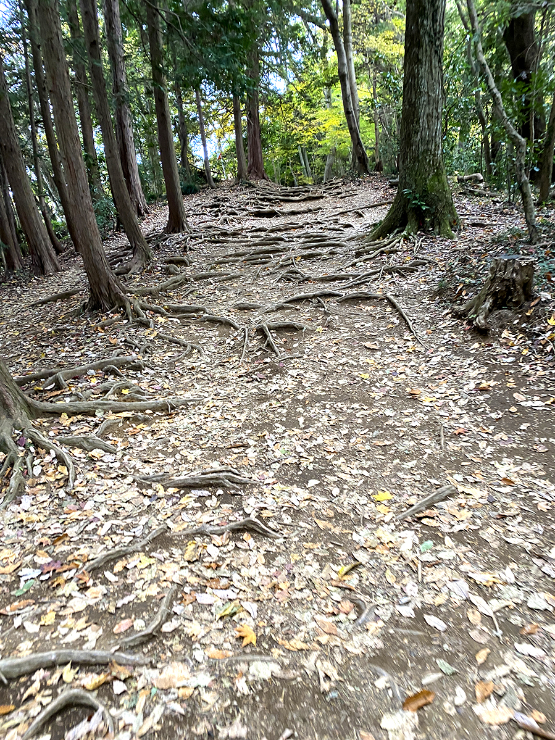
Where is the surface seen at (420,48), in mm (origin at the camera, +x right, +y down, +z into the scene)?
(2575, -5809, 7914)

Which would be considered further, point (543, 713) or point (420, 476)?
point (420, 476)

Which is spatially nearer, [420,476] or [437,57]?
[420,476]

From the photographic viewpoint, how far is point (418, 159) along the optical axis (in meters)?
8.43

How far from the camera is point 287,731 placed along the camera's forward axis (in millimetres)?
2104

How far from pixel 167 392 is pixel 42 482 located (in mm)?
2120

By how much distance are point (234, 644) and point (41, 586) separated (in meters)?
1.35

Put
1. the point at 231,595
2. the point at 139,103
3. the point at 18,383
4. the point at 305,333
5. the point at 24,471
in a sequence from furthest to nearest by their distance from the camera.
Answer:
the point at 139,103 → the point at 305,333 → the point at 18,383 → the point at 24,471 → the point at 231,595

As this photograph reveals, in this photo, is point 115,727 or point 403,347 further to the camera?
point 403,347

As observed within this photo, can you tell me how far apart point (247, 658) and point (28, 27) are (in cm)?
1302

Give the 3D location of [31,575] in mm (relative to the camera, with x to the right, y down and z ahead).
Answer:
(-1647, 1379, 2935)

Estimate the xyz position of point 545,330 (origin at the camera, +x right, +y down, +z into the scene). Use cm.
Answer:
(310, -46, 507)

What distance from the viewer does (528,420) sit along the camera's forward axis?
4170mm

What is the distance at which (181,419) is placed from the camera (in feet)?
16.6

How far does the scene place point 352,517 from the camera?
3510 millimetres

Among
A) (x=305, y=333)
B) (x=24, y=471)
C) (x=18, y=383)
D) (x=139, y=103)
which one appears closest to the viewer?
(x=24, y=471)

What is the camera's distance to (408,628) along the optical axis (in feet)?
8.43

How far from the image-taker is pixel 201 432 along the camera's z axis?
4.82 meters

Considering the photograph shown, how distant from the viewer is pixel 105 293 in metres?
7.65

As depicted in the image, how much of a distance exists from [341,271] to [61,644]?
24.4 feet

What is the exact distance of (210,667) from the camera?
7.90ft

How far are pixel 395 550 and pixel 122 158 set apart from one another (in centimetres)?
1273

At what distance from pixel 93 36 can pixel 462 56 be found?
994cm
